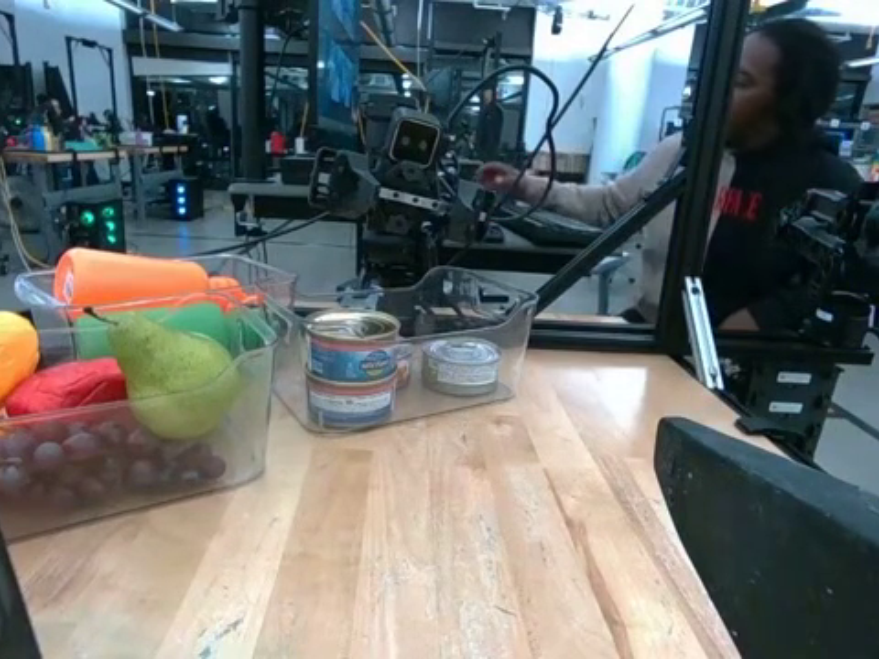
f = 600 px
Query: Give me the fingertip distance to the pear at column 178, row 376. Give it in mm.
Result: About 330 mm
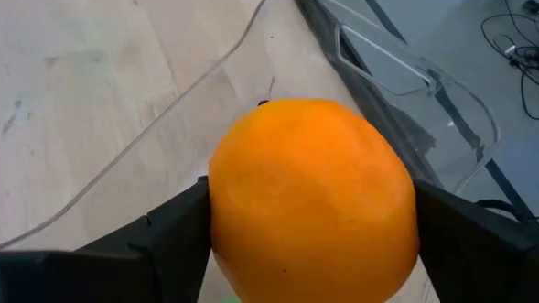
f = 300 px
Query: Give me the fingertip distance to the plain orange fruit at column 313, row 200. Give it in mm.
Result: About 32 mm
